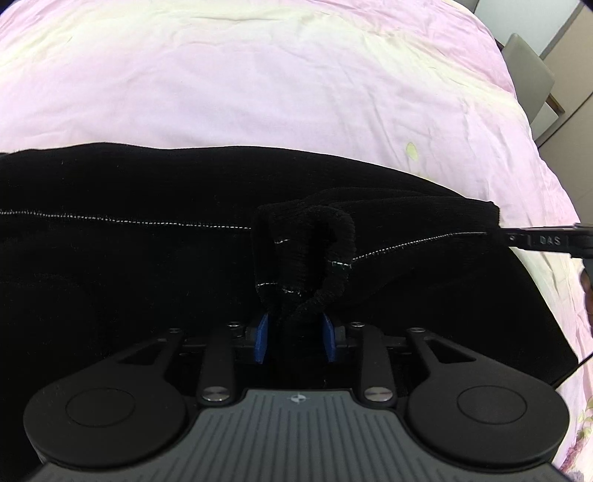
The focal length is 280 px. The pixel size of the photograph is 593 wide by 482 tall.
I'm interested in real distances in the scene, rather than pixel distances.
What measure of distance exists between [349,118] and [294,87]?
0.069m

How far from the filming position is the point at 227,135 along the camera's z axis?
21.1 centimetres

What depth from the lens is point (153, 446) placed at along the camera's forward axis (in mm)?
39

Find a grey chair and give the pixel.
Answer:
(530, 74)

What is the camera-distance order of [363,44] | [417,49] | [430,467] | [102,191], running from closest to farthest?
[430,467] → [102,191] → [363,44] → [417,49]

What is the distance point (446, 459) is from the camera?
3.8cm

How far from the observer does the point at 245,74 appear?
0.831 ft

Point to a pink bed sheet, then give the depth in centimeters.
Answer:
[259, 81], 25.3 centimeters

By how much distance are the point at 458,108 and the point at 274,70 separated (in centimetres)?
33.7

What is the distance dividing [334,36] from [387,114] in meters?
0.202

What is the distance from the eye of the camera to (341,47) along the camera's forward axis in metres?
0.341

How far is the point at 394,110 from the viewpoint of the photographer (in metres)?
0.301

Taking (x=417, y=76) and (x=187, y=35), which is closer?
(x=187, y=35)

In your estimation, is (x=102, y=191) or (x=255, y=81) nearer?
(x=102, y=191)

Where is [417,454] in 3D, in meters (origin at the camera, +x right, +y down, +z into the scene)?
(0.025, 0.042, 0.040)

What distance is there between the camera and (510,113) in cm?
45.8

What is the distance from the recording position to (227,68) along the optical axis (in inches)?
9.90

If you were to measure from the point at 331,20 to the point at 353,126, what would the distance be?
33.5 cm

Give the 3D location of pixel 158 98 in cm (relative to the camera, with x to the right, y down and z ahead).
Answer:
(-13.1, -14.4, 21.1)
